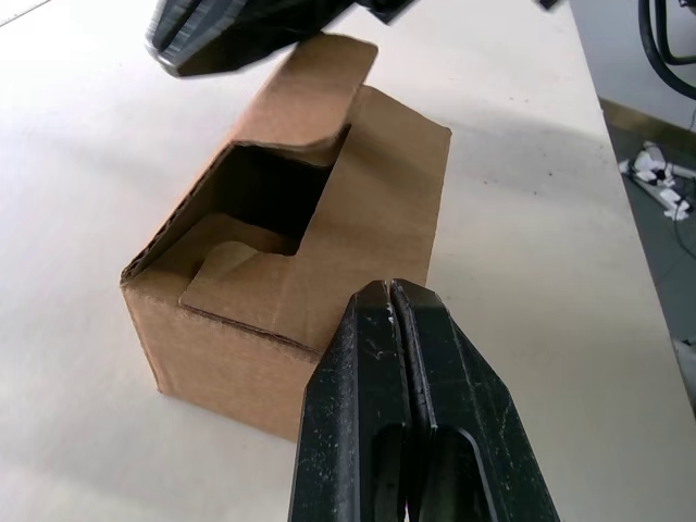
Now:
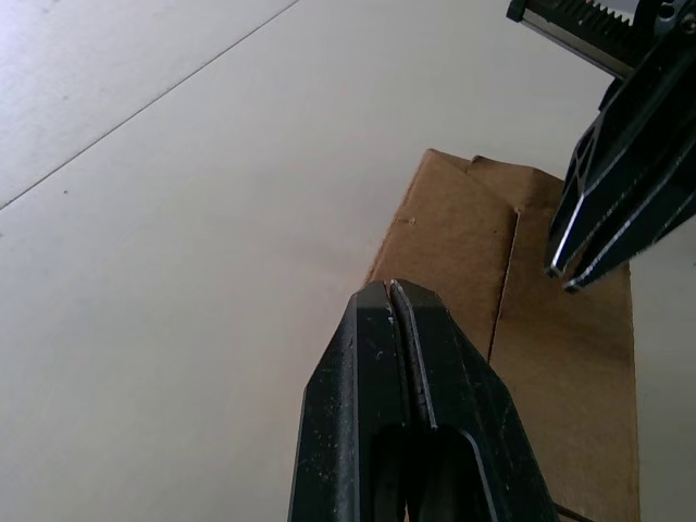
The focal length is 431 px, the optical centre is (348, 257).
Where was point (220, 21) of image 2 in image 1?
out of view
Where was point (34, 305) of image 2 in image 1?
out of view
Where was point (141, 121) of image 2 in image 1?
out of view
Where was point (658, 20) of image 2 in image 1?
out of view
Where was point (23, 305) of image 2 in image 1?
out of view
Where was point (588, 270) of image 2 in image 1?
moved
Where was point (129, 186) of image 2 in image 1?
out of view
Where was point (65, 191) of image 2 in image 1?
out of view
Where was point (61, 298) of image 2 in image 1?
out of view
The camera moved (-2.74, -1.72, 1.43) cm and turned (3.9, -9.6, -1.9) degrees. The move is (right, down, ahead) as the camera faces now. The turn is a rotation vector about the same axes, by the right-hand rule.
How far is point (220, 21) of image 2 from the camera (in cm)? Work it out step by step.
Match in image 1: out of view, so can't triangulate
Depth by eye: about 33.4 cm
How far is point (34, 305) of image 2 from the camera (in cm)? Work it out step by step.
Match in image 1: out of view, so can't triangulate
Depth by eye: about 16.5 cm
